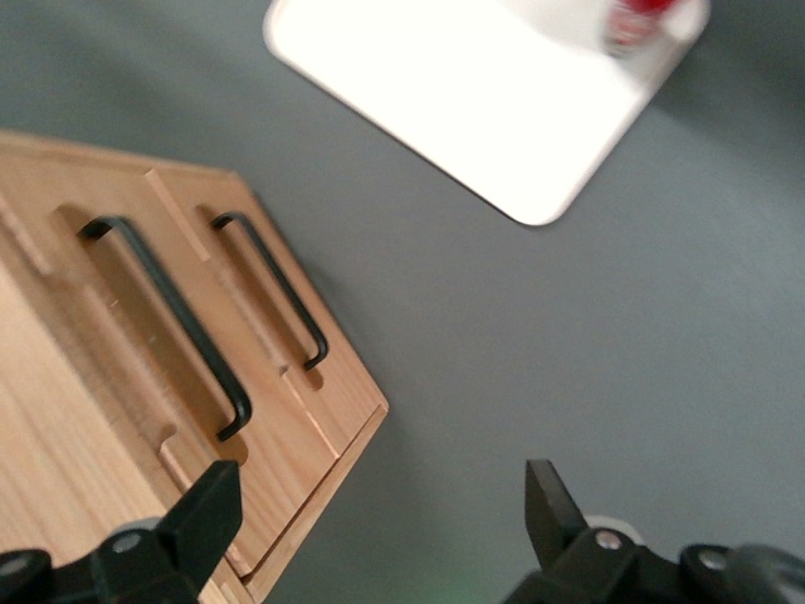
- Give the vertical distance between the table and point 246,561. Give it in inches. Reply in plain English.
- Its height is 12.4in.
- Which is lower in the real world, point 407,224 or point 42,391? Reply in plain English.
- It's point 407,224.
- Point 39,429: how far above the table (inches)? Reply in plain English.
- Its height is 13.5in.
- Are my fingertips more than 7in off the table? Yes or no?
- Yes.
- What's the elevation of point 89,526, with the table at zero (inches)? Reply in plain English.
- It's 13.5in up.
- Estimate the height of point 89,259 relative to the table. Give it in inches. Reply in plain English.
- It's 11.2in up.
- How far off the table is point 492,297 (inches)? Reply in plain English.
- Its height is 0.0in.
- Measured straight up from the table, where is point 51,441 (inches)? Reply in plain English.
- Its height is 13.5in.
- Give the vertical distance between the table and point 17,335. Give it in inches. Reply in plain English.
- It's 13.4in up.
